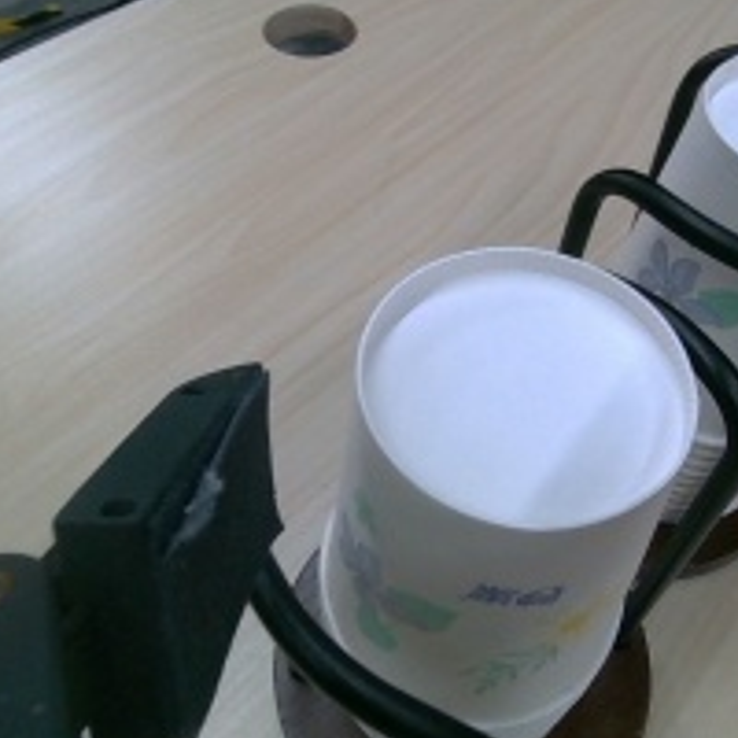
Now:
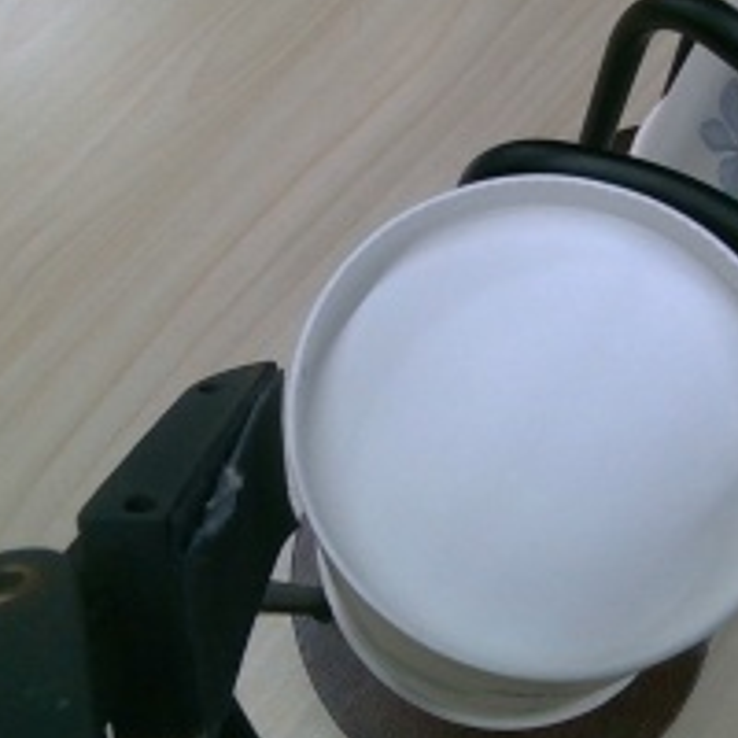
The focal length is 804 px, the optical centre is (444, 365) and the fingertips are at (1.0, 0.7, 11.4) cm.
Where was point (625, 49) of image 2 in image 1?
[584, 208]
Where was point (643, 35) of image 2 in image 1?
[597, 198]
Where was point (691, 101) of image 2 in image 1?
[632, 256]
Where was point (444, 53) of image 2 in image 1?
[445, 238]
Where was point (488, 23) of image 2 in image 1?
[482, 221]
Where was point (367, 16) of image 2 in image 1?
[385, 206]
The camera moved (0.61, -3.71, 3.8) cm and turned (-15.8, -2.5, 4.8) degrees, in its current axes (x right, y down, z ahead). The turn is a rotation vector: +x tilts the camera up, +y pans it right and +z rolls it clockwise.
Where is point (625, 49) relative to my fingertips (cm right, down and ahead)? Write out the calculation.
In image 1: (584, 208)
Lens distortion: small
Without the rotation = (584, 208) rotated by (15.8, 2.5, -4.8) degrees = (612, -59)
Disparity in y = -59 - 49 = -108 px
Pixels from centre = -59 - 365 = -424 px
Depth = (focal length * move down - pixels from centre * move ahead) / disparity = (804 * (-3.71) - (-424) * 3.8) / (-108) = (-2982.84 - (-1611.2)) / (-108) = -1371.64 / (-108) = 12.7 cm
Right of the camera = (x - centre x) * depth / focal length = (625 - 444) * 12.7 / 804 = 2.9 cm
Down from the camera = (y - centre y) * depth / focal length = (49 - 365) * 12.7 / 804 = -5.0 cm
Offset = (right, down, depth) - fingertips = (2.9, -5.0, 12.7) - (1.0, 0.7, 11.4) = (1.9, -5.7, 1.3) cm
If I closed now, would that point be between the fingertips? no
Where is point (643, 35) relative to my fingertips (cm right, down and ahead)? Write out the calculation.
In image 1: (597, 198)
Lens distortion: small
Without the rotation = (597, 198) rotated by (15.8, 2.5, -4.8) degrees = (626, -73)
Disparity in y = -73 - 35 = -108 px
Pixels from centre = -73 - 365 = -438 px
Depth = (focal length * move down - pixels from centre * move ahead) / disparity = (804 * (-3.71) - (-438) * 3.8) / (-108) = (-2982.84 - (-1664.4)) / (-108) = -1318.44 / (-108) = 12.2 cm
Right of the camera = (x - centre x) * depth / focal length = (643 - 444) * 12.2 / 804 = 3.0 cm
Down from the camera = (y - centre y) * depth / focal length = (35 - 365) * 12.2 / 804 = -5.0 cm
Offset = (right, down, depth) - fingertips = (3.0, -5.0, 12.2) - (1.0, 0.7, 11.4) = (2.0, -5.7, 0.8) cm
If I closed now, would that point be between the fingertips? no
